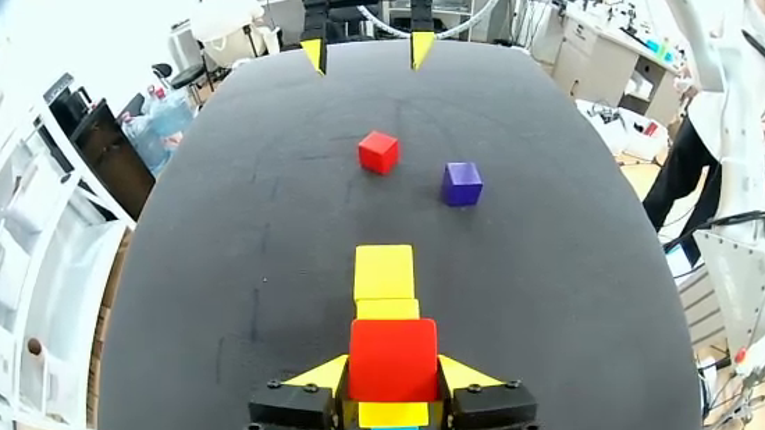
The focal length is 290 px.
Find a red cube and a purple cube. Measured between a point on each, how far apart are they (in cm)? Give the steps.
Red cube: at (380, 150), depth ≈ 28.6 cm
Purple cube: at (463, 185), depth ≈ 26.2 cm
Offset in the image plane ≈ 8.8 cm
Depth offset = 28.6 - 26.2 = 2.4 cm
Straight-line distance = √(offset in the image plane² + depth offset²) = √(8.8² + 2.4²) = 9.1 cm
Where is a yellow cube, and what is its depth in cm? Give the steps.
Location: (383, 266)
Edge pixels: (355, 273), (413, 273)
Apparent size = 413 - 355 = 58 px
Actual size ≈ 3.0 cm
Distance from the camera = focal length · actual size / apparent size = 290 · 3.0 / 58 = 15.0 cm
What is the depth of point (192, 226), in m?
0.28
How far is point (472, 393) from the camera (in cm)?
7.8
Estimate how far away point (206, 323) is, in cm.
22.3
